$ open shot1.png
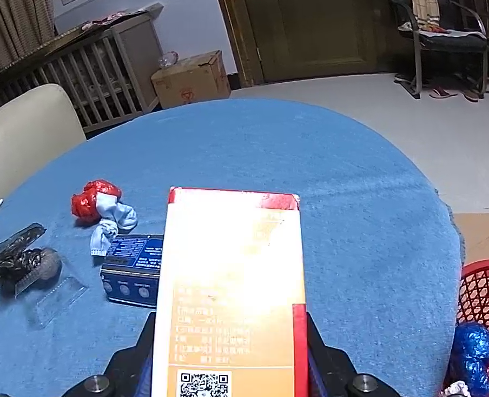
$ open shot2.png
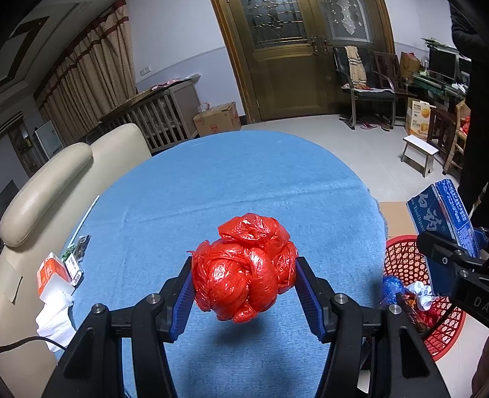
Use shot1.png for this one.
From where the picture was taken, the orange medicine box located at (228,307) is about 93 millimeters away.
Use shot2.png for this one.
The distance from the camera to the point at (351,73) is 1672 millimeters.
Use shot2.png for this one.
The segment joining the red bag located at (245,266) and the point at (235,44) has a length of 2554 millimeters.
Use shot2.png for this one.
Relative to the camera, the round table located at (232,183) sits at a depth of 426 millimeters.
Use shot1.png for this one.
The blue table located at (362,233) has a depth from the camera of 331 millimeters.
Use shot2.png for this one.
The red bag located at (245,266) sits 94 millimeters from the camera.
